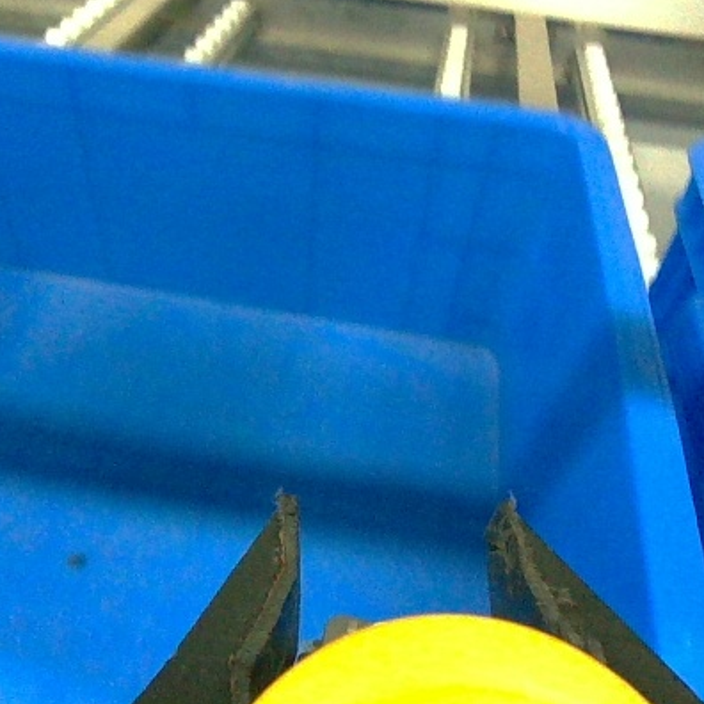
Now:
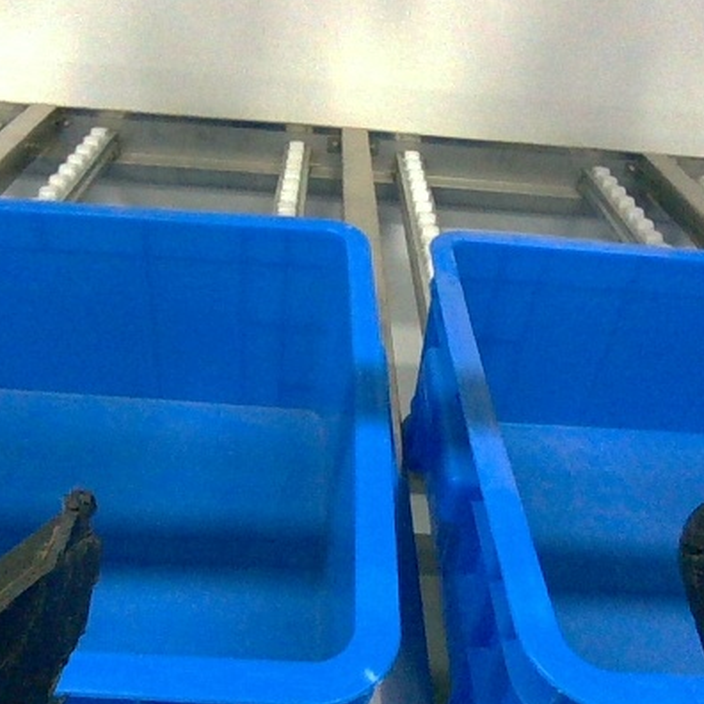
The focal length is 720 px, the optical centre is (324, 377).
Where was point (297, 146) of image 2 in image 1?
[460, 33]
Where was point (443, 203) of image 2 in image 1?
[628, 112]
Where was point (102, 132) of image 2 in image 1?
[242, 4]
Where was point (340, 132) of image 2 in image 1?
[512, 17]
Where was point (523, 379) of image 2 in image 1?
out of view
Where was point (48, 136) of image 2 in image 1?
[184, 5]
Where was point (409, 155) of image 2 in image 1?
[591, 50]
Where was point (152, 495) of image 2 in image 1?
[295, 428]
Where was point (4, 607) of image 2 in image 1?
on the gripper
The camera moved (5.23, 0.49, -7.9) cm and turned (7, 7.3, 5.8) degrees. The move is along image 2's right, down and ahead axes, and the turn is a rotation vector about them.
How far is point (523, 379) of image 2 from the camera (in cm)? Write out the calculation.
Same point in image 1: out of view, so can't triangulate
Estimated depth ~ 52.9 cm
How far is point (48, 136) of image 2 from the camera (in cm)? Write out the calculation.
Same point in image 1: (184, 5)
Lens distortion: small
Corrected for the turn = (184, 5) rotated by (-7, -7.3, -5.8) degrees = (64, 119)
Shift in y = 119 - 136 = -17 px
Pixels from centre = 119 - 377 = -258 px
Depth = (focal length * move down - pixels from centre * move ahead) / shift = (720 * 0.49 - (-258) * (-7.9)) / (-17) = (352.8 - 2038.2) / (-17) = -1685.4 / (-17) = 99.1 cm
